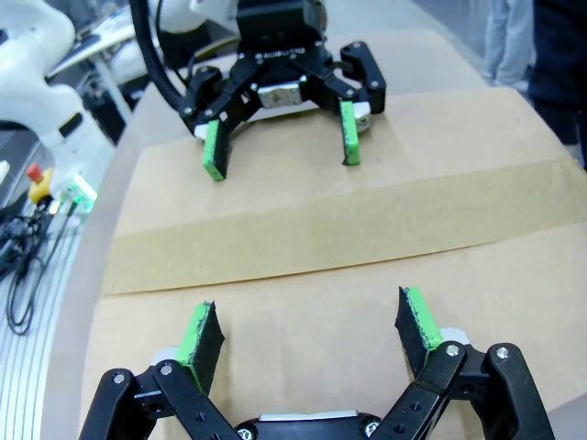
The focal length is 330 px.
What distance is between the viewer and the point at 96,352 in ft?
0.50

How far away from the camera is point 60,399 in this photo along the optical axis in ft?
0.80

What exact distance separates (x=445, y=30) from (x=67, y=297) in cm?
289.5

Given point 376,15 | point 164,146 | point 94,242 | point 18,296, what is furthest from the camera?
point 376,15

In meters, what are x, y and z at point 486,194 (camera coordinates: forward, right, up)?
(0.176, 0.115, 0.019)

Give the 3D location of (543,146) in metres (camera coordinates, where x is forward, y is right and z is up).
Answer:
(0.188, 0.180, 0.058)

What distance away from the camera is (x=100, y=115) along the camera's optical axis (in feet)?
5.36

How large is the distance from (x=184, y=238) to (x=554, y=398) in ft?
0.70

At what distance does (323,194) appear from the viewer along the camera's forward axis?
198 millimetres

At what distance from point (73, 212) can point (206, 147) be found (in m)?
0.53

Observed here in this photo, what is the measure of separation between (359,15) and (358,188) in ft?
10.01

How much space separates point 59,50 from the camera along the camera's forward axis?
431 millimetres

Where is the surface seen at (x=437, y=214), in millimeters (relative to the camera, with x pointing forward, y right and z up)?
(173, 80, 7)

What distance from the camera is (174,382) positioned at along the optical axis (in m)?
0.09

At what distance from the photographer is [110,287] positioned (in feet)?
0.58

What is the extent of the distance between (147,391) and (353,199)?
0.15 meters

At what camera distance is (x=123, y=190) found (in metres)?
0.41

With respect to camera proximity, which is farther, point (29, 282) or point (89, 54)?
point (89, 54)

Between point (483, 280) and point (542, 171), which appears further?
point (542, 171)

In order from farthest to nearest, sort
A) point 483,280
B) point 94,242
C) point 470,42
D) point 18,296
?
point 470,42 → point 18,296 → point 94,242 → point 483,280

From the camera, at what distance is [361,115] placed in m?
0.21

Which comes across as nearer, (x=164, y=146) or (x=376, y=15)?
(x=164, y=146)

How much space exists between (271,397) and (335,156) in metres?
0.15
